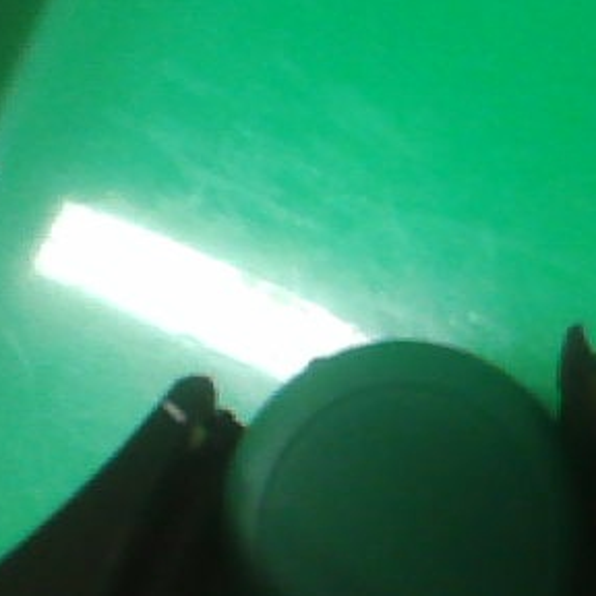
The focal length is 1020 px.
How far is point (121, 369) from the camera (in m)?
0.194
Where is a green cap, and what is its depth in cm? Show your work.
Location: (404, 510)
Edge pixels: (226, 516), (576, 516)
Apparent size = 576 - 226 = 350 px
Real size ≈ 2.9 cm
Distance from the camera = focal length · real size / apparent size = 1020 · 2.9 / 350 = 8.5 cm
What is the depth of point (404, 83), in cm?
20.5
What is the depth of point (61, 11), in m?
0.214
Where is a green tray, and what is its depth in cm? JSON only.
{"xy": [270, 34], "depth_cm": 21.0}
